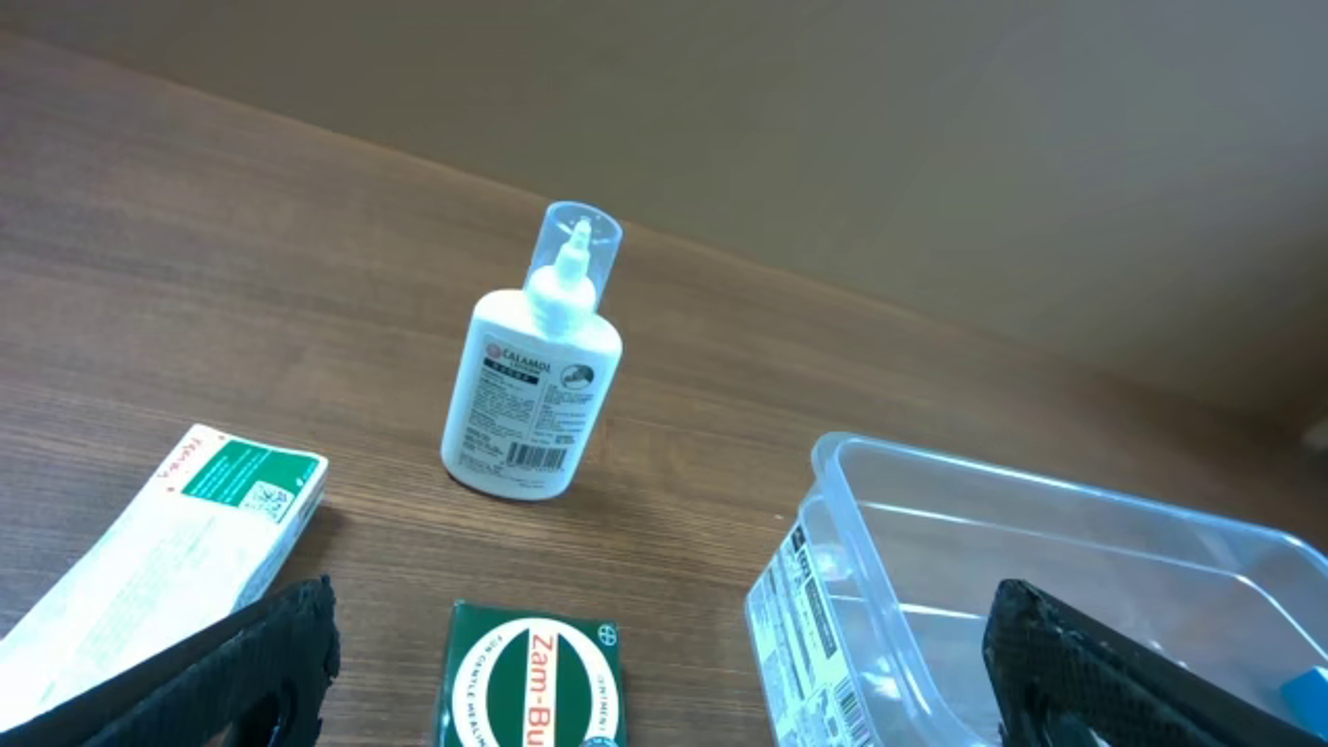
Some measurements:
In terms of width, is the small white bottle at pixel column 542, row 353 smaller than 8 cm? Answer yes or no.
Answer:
yes
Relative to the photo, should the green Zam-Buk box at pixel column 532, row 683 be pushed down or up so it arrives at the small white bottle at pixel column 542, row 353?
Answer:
up
